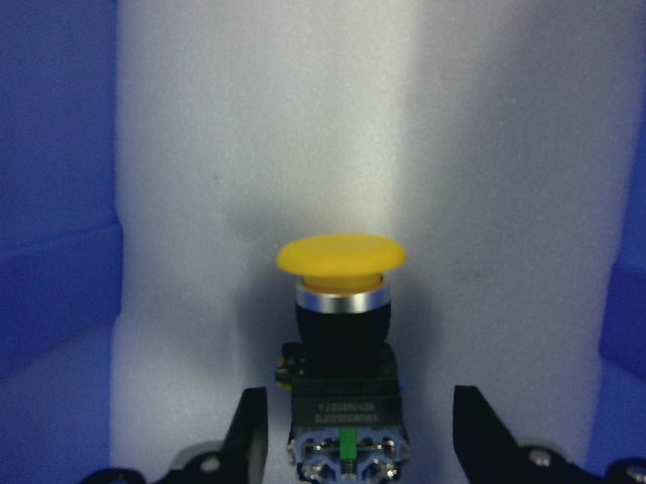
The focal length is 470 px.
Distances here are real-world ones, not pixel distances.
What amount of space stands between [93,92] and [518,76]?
136 millimetres

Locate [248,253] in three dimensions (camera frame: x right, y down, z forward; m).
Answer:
(-0.027, 0.004, 0.166)

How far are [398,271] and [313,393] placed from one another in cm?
5.2

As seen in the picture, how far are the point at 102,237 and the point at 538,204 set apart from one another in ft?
0.478

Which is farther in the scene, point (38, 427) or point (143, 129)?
point (143, 129)

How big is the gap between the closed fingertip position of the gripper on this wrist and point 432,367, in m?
0.031

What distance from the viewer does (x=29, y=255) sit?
0.118 meters

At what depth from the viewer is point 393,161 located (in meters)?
0.161

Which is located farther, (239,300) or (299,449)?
(239,300)

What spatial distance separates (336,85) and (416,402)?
0.116 m

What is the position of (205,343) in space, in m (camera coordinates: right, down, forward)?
(-0.043, 0.037, 0.170)

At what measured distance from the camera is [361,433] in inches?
5.41

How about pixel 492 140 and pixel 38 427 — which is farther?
pixel 492 140

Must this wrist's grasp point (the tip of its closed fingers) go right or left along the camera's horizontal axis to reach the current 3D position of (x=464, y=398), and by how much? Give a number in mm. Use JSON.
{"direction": "right", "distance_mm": 31}

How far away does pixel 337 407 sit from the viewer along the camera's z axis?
138 mm

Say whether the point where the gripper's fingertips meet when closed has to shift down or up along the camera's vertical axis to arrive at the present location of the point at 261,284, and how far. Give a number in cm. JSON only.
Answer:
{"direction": "up", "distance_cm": 4.2}

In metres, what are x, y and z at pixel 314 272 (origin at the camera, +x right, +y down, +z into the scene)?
(-0.003, 0.009, 0.136)

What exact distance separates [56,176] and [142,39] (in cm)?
5.8

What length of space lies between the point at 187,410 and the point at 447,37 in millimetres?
160

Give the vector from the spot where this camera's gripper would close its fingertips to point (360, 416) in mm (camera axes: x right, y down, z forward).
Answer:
(-1, -6, -22)

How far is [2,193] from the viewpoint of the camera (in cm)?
10.8

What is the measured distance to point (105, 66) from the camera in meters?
0.149

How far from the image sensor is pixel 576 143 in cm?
15.8

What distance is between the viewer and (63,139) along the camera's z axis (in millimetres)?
130

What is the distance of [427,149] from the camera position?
0.524 feet
